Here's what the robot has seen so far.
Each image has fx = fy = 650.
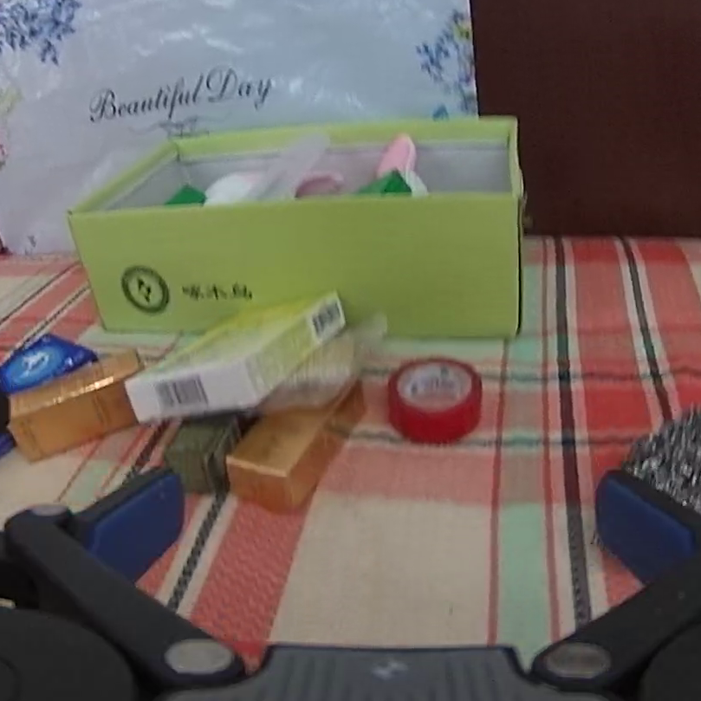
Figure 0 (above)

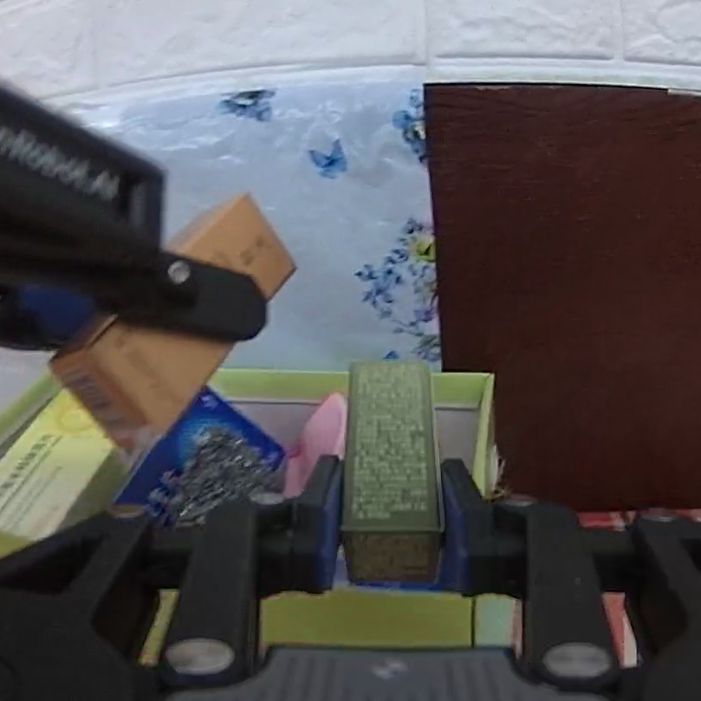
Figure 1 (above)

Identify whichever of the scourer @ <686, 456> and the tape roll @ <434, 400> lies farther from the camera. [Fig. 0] The tape roll
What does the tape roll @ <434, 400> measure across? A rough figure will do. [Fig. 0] About 5 cm
